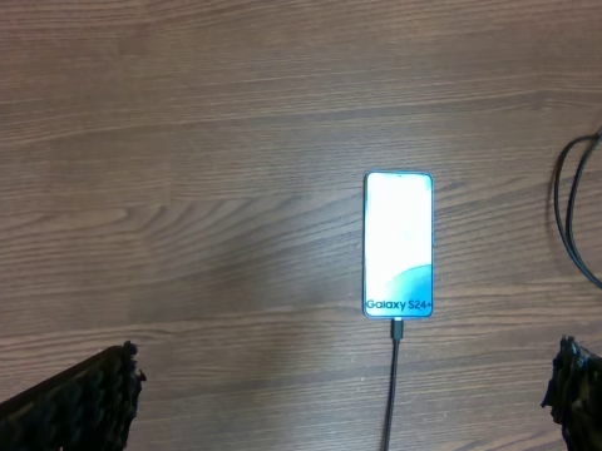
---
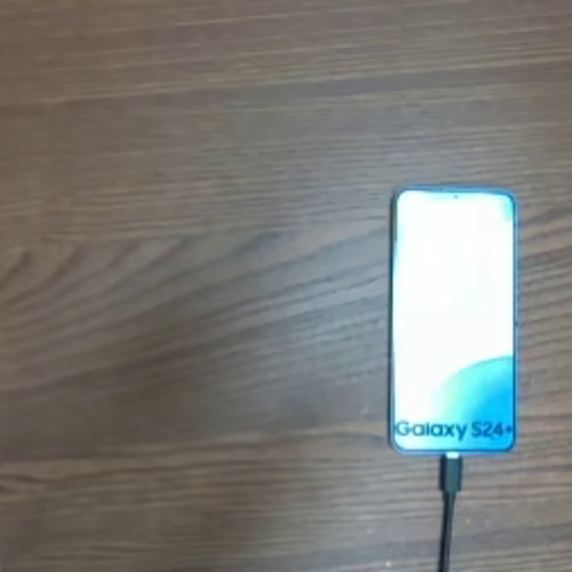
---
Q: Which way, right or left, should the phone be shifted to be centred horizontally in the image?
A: left
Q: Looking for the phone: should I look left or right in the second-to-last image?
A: right
